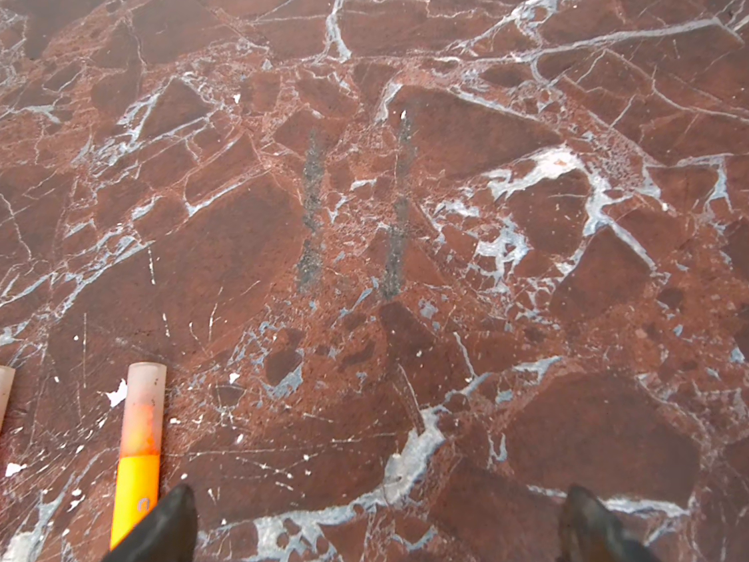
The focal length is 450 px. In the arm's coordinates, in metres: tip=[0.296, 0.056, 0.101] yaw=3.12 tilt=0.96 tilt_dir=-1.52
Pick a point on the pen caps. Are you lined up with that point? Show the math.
Pen caps: at (146, 393)
Where the gripper would land, going straight down: (392, 505)
Gap right in the image ≈ -0.103 m
Gap up in the image ≈ 0.040 m
Image right, in the arm's axes = (cos(yaw), sin(yaw)) = (cos(3.12), sin(3.12)) = (-1.000, 0.022)
Image up, in the arm's axes = (-sin(yaw), cos(yaw)) = (-0.022, -1.000)
Move = gap right × image right + gap up × image up = -0.103 × (-1.000, 0.022) + 0.040 × (-0.022, -1.000) = (0.102, -0.042) m
Target = tip + move = (0.296, 0.056) + (0.102, -0.042) = (0.398, 0.014) m
Length of the move = √(0.102² + (-0.042)²) = 0.110 m
Lined up (within 0.02 m)? 0.110 ≥ 0.02, so no
